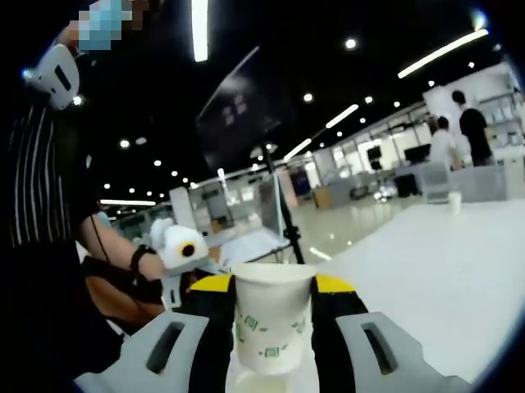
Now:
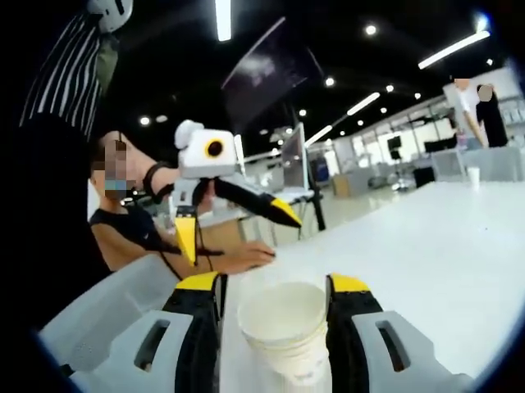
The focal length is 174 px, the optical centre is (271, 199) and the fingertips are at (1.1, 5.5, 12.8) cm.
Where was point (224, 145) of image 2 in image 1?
[195, 245]
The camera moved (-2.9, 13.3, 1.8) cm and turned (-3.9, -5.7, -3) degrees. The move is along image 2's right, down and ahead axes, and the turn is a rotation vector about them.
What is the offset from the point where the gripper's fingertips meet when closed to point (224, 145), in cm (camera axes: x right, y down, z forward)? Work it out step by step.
Match in image 1: (195, 245)
Lens distortion: too large to triangulate
Depth by eye ~ 21.6 cm
Right of the camera ~ -6.2 cm
Down from the camera ~ -7.1 cm
Offset = (right, down, depth) - fingertips = (-6.2, -7.1, 21.6) - (1.1, 5.5, 12.8) = (-7.3, -12.6, 8.8) cm
Between the fingers? no
